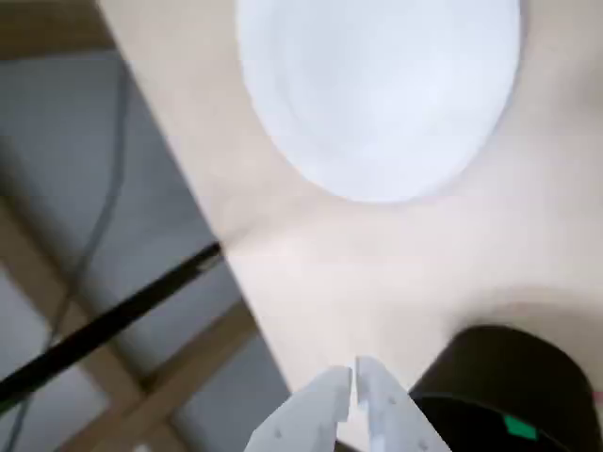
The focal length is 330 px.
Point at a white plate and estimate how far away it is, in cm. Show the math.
Pixel: (377, 85)
Endpoints: (252, 101), (507, 101)
Size in pixels = 507 - 252 = 255 px
Physical size ≈ 16.1 cm
Distance = focal length * physical size / size in pixels = 330 * 16.1 / 255 = 20.8 cm
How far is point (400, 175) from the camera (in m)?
0.210
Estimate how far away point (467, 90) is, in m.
0.171
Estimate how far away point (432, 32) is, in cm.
16.9
